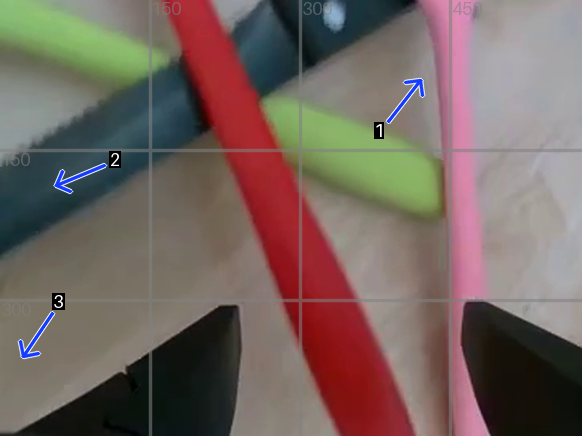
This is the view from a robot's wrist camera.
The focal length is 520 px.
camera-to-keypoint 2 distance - 10.1 centimetres
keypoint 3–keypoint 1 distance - 12.9 centimetres
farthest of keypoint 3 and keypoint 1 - keypoint 1
